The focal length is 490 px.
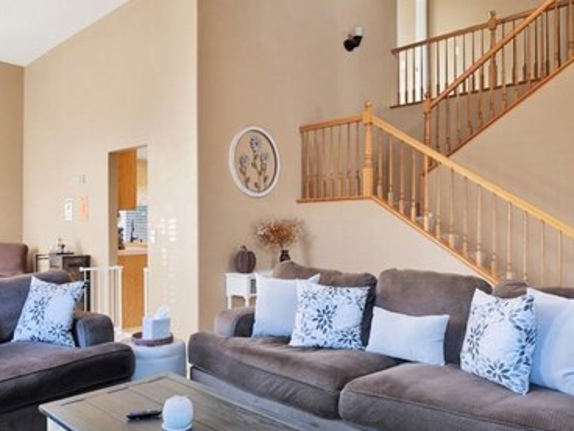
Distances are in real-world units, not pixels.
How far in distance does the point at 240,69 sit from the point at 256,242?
5.60ft

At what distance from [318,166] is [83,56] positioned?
10.1 feet

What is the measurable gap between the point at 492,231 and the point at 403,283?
6.97 feet

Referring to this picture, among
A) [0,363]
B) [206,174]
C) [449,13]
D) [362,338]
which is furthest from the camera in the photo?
[449,13]

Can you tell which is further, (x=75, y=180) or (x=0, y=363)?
(x=75, y=180)

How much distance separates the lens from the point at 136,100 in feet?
16.2

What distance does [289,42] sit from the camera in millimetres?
5396

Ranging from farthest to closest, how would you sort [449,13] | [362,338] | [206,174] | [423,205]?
1. [449,13]
2. [423,205]
3. [206,174]
4. [362,338]

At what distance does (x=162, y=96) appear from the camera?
4.65 m

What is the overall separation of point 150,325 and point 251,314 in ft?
2.26

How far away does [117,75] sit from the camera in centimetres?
517

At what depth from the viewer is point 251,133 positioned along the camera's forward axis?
192 inches

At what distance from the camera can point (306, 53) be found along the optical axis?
18.5ft

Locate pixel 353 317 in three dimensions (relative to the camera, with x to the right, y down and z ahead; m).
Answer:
(0.39, 0.62, 3.02)

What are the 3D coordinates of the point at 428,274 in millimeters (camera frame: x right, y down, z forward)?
(820, 347, 3028)

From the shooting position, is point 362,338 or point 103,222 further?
point 103,222

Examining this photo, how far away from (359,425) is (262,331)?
1031 millimetres

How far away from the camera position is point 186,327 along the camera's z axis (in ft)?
14.4

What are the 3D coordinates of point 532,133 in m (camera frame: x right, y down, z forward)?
(2.28, -0.77, 4.92)

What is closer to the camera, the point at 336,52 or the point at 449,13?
the point at 336,52

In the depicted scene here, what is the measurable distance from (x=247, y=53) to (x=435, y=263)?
8.71ft

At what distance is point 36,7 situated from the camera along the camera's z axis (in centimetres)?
492

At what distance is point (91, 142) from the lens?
553 centimetres
